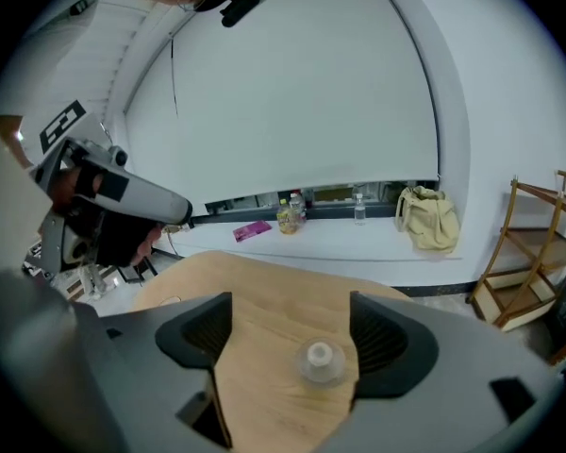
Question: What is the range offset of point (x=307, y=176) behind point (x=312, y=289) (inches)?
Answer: Roughly 15.0 inches farther from the camera.

